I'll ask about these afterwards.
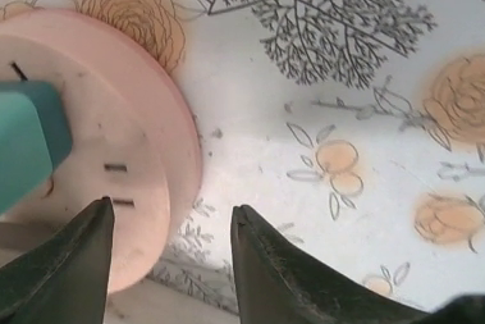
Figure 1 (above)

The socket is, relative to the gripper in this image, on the left.
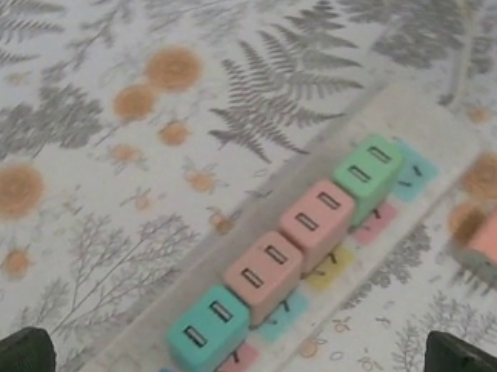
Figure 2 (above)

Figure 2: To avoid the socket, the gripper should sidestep left.
